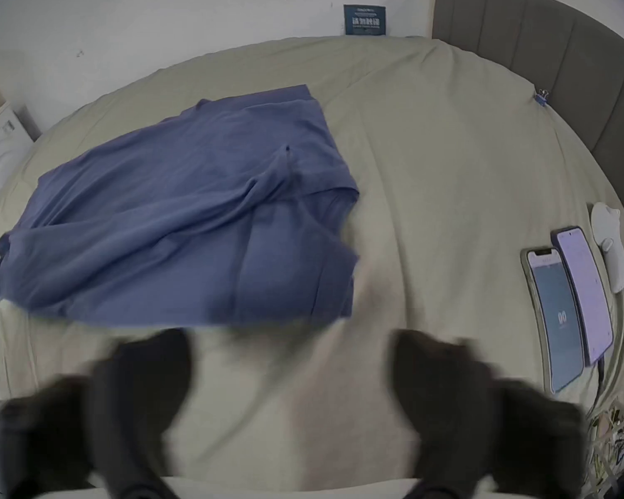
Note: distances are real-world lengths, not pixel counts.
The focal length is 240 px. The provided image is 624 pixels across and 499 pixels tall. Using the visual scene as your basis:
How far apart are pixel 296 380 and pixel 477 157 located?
301 millimetres

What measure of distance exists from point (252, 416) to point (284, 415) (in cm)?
2.1

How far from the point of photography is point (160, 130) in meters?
0.273

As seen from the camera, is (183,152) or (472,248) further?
(183,152)

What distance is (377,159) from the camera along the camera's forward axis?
0.233 meters

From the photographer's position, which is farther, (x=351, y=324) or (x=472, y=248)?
(x=472, y=248)

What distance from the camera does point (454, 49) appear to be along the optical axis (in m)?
0.437

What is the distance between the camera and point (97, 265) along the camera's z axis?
0.166 meters

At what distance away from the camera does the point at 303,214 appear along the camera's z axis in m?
0.193

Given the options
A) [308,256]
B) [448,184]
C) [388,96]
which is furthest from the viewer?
[388,96]

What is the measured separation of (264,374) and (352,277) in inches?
3.65

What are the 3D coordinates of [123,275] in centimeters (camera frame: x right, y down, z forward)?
(-17.4, 2.8, 17.2)

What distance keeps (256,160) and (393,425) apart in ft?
0.828

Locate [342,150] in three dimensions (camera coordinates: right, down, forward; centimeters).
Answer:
(3.5, -10.8, 24.2)

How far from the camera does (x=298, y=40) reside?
1.821ft

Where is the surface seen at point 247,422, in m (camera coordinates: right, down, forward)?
(-0.040, 0.117, 0.127)

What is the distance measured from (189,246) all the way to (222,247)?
0.032m

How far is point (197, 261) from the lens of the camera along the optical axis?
0.595 feet

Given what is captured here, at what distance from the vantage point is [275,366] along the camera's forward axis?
0.146 metres

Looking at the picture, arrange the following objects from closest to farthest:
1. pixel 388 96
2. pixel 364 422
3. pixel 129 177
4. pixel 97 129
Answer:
pixel 364 422, pixel 129 177, pixel 388 96, pixel 97 129

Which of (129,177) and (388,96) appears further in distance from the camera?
(388,96)

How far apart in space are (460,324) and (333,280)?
105 millimetres

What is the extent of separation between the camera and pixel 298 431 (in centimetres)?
12.5
